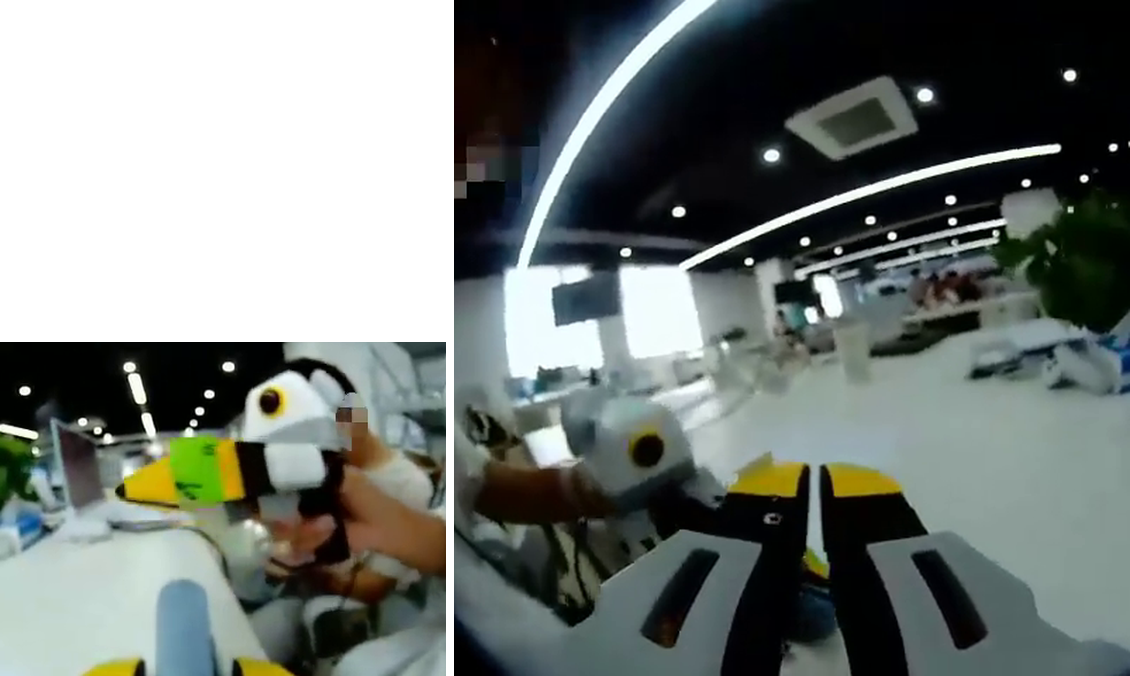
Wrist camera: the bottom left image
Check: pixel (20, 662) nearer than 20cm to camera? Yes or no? Yes
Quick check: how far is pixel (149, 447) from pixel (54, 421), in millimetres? Approximately 5773mm
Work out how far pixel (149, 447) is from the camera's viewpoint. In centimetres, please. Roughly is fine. Approximately 586cm
